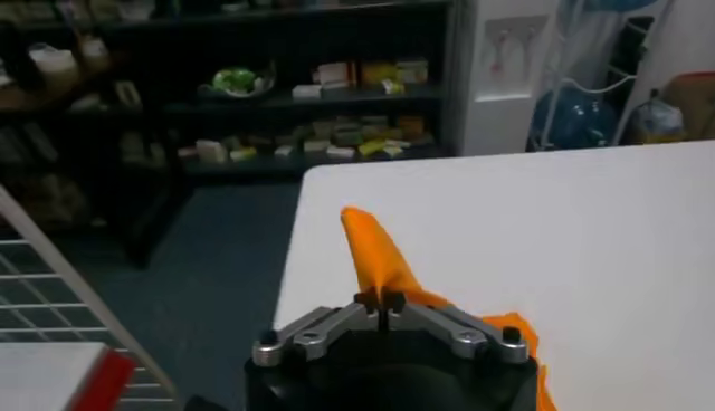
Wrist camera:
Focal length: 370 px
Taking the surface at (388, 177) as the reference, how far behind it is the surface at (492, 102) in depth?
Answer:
0.96 m
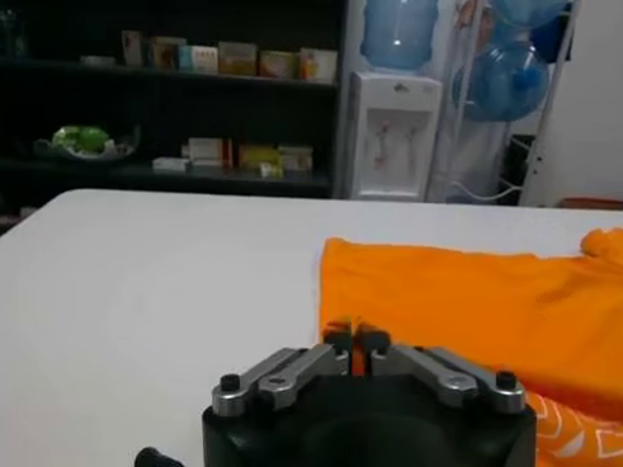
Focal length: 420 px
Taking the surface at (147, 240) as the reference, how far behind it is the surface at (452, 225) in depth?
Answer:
0.08 m
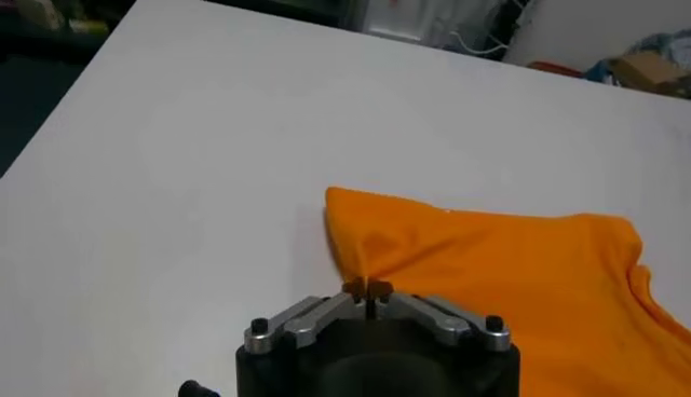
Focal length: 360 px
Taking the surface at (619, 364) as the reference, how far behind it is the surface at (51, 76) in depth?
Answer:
1.21 m
